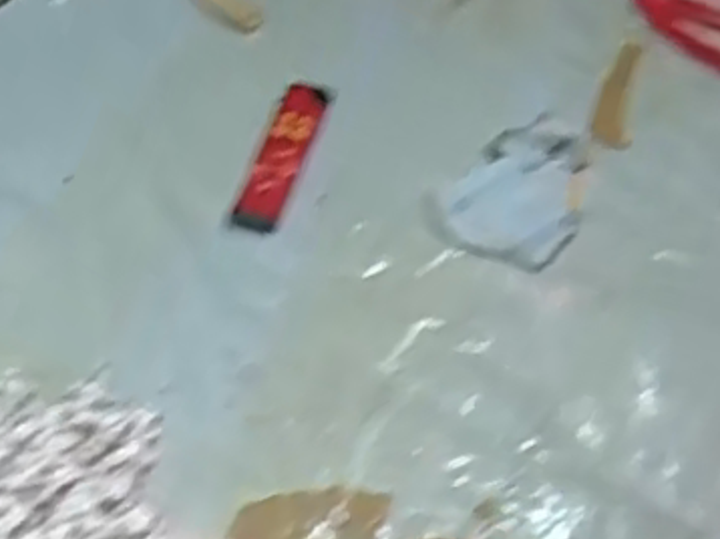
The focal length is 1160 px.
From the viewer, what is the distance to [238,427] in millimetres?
367

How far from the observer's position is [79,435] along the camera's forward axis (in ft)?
1.132

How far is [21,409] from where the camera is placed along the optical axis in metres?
0.356

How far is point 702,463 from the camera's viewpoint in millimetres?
387

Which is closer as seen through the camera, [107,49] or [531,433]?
[531,433]

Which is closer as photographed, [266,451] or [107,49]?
[266,451]

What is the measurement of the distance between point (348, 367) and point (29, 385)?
105mm

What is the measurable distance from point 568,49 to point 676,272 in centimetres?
13.3

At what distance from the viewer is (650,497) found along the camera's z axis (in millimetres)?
373

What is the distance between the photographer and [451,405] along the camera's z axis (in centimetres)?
38.5

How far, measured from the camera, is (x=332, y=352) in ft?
1.289

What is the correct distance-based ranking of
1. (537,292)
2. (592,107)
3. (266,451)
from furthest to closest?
(592,107)
(537,292)
(266,451)

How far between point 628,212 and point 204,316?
168 mm

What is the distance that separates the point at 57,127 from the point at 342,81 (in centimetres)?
11.7

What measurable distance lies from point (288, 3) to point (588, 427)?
24.4 centimetres

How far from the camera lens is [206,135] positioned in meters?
0.457

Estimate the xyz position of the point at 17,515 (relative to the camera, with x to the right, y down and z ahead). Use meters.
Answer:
(-0.096, 0.069, 0.320)

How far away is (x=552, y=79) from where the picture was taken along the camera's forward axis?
50.9 centimetres

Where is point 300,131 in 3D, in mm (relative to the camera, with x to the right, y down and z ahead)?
(-23, -53, 451)

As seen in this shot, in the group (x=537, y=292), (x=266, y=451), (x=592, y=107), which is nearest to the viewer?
(x=266, y=451)

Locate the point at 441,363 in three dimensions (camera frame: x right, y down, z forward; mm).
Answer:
(27, 32, 396)

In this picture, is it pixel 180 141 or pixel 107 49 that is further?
pixel 107 49

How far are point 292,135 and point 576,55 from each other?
0.150m
